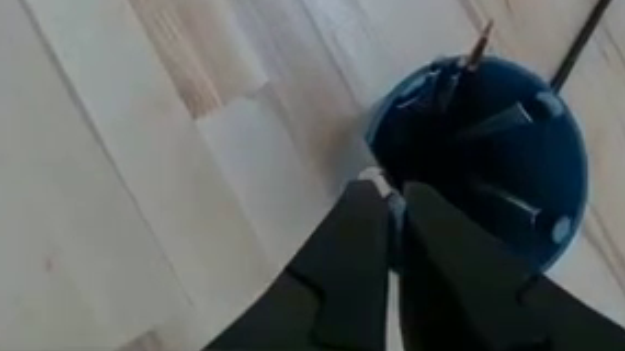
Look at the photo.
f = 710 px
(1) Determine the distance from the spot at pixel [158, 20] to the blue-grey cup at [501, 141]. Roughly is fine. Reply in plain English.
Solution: Around 18 cm, point to point.
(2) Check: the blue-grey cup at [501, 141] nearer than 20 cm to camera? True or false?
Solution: false
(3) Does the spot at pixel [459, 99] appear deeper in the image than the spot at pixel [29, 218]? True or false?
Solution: false
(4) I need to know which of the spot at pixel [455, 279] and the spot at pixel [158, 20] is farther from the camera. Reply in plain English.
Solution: Looks like the spot at pixel [158, 20].
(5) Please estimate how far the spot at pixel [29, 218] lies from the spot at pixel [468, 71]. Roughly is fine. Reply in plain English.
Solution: ~22 cm
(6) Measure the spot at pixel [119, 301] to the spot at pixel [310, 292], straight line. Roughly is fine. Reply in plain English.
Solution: Roughly 30 cm in a straight line.
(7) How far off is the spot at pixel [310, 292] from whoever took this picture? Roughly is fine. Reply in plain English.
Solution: Estimated at 7 cm.
